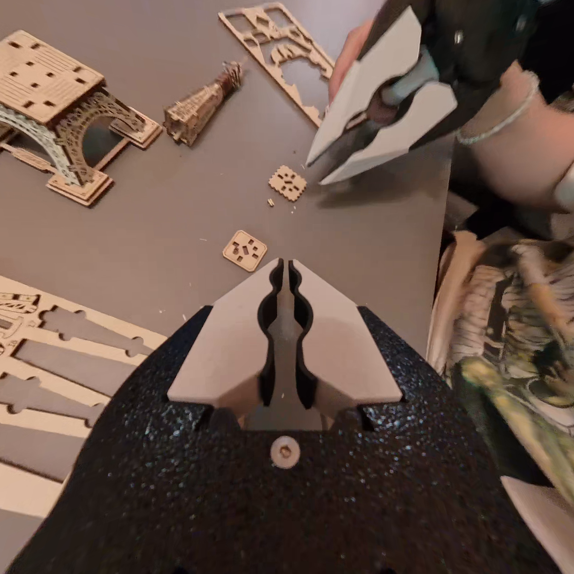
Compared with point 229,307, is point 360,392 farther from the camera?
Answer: No.
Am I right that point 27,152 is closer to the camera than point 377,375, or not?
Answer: No.
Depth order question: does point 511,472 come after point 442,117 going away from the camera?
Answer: Yes.
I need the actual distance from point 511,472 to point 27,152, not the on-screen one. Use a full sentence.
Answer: The segment joining point 511,472 and point 27,152 has a length of 0.430 m.
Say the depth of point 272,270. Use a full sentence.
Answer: The range from the camera to point 272,270 is 0.121 m.
